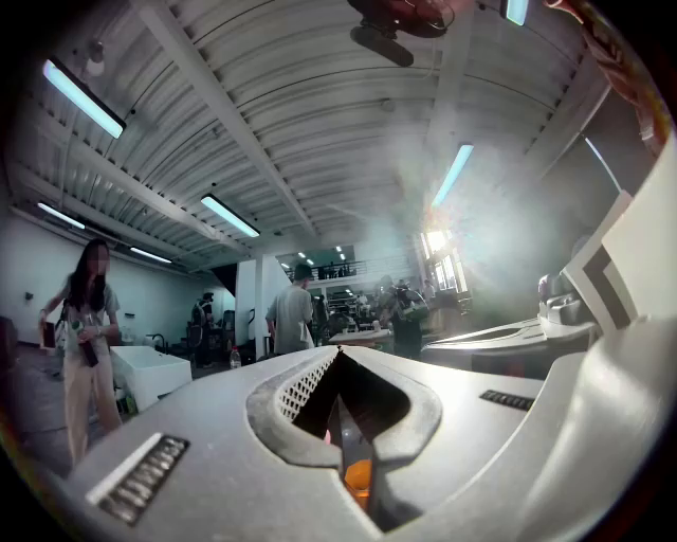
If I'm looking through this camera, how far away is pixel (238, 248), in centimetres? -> approx. 366 cm
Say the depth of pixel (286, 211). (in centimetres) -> approx. 280 cm
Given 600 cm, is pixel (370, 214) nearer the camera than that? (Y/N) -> Y
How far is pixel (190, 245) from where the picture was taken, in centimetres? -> approx. 352 cm
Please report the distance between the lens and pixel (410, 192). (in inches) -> approx. 95 in
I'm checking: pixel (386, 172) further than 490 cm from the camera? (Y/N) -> N
